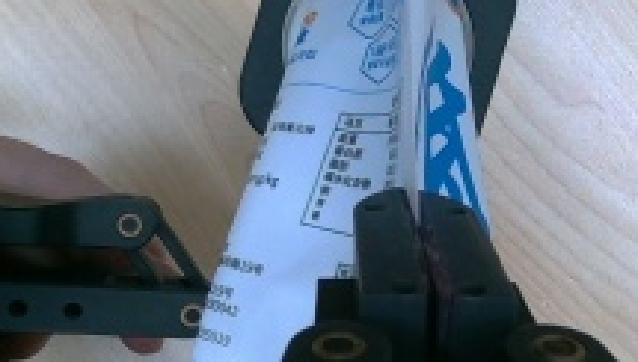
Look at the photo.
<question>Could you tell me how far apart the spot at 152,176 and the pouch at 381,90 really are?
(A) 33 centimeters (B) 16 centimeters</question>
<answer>B</answer>
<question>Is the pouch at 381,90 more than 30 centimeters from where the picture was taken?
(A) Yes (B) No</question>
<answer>B</answer>
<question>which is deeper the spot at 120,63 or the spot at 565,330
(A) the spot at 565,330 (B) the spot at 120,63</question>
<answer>B</answer>
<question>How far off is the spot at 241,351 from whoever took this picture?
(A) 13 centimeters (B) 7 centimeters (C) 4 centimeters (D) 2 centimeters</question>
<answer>A</answer>
